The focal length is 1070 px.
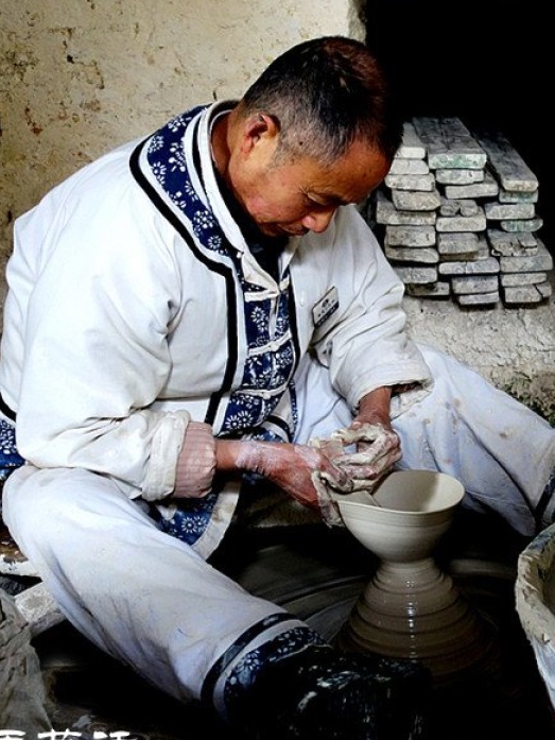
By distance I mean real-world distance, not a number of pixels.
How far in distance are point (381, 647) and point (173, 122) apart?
146cm

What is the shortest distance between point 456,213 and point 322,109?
146cm

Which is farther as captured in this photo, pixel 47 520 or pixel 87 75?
pixel 87 75

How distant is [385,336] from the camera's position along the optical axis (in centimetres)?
322

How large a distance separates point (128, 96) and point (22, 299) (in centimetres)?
112

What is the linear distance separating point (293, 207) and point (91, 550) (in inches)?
37.2

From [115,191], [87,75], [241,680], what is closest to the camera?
[241,680]

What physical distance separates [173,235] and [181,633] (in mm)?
987

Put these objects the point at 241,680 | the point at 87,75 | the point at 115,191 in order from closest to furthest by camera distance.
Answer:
1. the point at 241,680
2. the point at 115,191
3. the point at 87,75

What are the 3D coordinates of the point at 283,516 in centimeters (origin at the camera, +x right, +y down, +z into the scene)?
(2, 47, 345)

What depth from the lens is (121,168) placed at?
9.09 ft

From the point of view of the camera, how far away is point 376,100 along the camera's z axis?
8.15ft

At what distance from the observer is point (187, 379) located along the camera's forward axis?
9.48 ft

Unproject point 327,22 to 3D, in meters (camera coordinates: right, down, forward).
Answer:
(0.17, -1.15, 3.55)

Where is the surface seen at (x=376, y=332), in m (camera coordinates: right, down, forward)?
(0.30, -0.11, 3.23)

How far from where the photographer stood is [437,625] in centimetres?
275

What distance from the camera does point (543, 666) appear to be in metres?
2.00

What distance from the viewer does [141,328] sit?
2675 millimetres

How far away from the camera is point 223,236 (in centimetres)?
275

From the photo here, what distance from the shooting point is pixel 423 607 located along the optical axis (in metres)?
2.75

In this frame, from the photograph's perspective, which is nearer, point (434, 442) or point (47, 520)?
point (47, 520)

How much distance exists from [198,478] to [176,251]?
1.90 feet

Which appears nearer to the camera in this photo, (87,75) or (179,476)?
(179,476)
